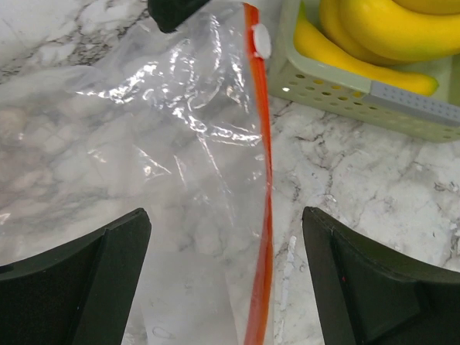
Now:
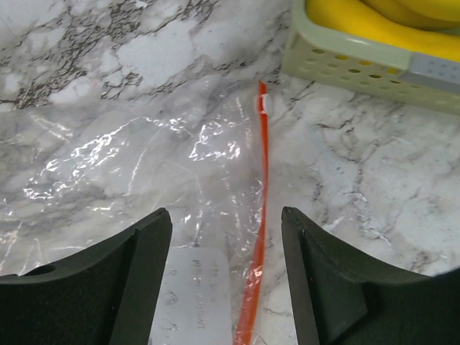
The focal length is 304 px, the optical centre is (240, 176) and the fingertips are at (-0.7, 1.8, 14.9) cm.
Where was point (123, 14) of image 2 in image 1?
[129, 36]
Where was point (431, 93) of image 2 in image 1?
[384, 114]
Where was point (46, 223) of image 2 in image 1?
[48, 222]
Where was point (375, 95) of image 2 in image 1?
[340, 114]
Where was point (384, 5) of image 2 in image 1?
[348, 45]
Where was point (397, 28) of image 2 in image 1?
[358, 62]
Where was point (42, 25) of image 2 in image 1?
[53, 40]
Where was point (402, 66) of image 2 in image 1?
[365, 90]
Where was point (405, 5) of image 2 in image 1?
[363, 45]
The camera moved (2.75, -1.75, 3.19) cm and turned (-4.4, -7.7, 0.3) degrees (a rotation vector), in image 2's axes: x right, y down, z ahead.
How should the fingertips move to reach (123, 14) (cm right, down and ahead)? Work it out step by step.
Same point in image 1: (129, 36)
Lens distortion: small
Without the rotation = (129, 36) rotated by (4.4, 7.7, -0.3) degrees = (169, 13)
Disparity in x = 169 − 123 = 46 px
Pixels from centre = 169 − 240 = -71 px
Depth = (focal length × move right − pixels from centre × move ahead) / disparity = (304 × 2.75 − (-71) × 3.19) / 46 = (836 − (-226.49)) / 46 = 1062.49 / 46 = 23.1 cm
Right of the camera ≈ -9.0 cm
Down from the camera ≈ -12.5 cm
From the fingertips = (right, down, depth) − fingertips = (-9.0, -12.5, 23.1) − (-0.7, 1.8, 14.9) = (-8.3, -14.3, 8.2) cm
Is that point where the fingertips would close? no
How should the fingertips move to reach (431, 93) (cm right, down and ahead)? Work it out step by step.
Same point in image 1: (384, 114)
Lens distortion: small
Without the rotation = (384, 114) rotated by (4.4, 7.7, -0.3) degrees = (441, 82)
Disparity in y = 82 − 93 = -11 px
Pixels from centre = 82 − 176 = -94 px
Depth = (focal length × move down − pixels from centre × move ahead) / disparity = (304 × (-1.75) − (-94) × 3.19) / (-11) = (-532 − (-299.86)) / (-11) = -232.14 / (-11) = 21.1 cm
Right of the camera ≈ 13.5 cm
Down from the camera ≈ -5.8 cm
From the fingertips = (right, down, depth) − fingertips = (13.5, -5.8, 21.1) − (-0.7, 1.8, 14.9) = (14.2, -7.6, 6.2) cm
Is that point where the fingertips would close? no
